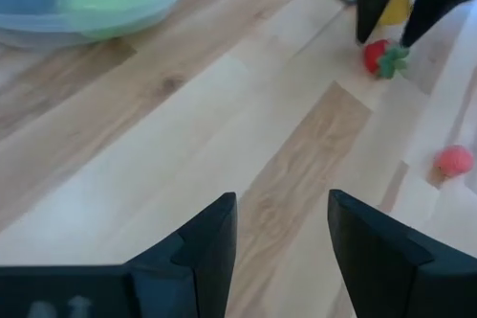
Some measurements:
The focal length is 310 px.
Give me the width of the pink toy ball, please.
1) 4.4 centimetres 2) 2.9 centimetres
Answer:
2
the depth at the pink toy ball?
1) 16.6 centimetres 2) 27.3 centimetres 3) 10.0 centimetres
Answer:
2
